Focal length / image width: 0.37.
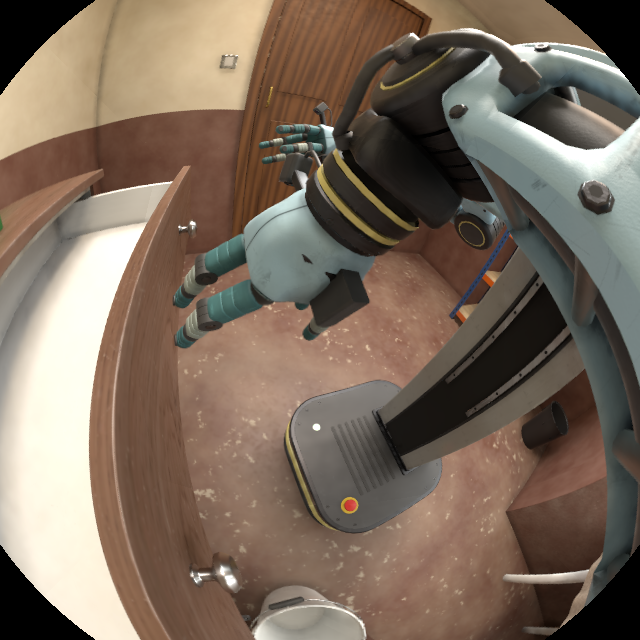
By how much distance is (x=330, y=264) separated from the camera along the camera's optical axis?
0.372ft

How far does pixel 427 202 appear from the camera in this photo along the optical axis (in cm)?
8.5

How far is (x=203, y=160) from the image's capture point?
1.000m

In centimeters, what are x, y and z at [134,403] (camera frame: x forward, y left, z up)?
(10.9, 11.6, -5.2)

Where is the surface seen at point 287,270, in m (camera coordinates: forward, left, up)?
(0.117, 0.017, 0.025)

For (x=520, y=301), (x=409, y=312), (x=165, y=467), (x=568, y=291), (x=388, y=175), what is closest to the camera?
(x=568, y=291)

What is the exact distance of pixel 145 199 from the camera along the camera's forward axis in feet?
1.261

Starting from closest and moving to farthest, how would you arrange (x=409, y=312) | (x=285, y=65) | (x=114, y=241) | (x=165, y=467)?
(x=165, y=467), (x=114, y=241), (x=285, y=65), (x=409, y=312)

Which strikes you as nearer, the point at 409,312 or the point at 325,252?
the point at 325,252

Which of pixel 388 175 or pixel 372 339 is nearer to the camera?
pixel 388 175

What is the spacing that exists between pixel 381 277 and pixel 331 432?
1.348 metres

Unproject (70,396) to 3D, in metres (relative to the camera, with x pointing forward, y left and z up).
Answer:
(0.152, 0.291, -0.089)

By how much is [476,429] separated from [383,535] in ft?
2.019

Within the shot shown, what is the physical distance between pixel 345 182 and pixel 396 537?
40.60 inches

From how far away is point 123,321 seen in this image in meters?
0.116

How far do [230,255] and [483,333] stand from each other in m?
0.410

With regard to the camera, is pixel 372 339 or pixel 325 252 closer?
pixel 325 252

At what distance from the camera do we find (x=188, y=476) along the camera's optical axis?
0.173m

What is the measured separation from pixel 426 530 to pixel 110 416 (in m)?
1.077

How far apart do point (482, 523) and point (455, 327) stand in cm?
130.2

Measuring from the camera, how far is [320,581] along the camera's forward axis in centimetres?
43.0

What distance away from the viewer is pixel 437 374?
0.456m

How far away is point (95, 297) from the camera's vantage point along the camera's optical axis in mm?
252
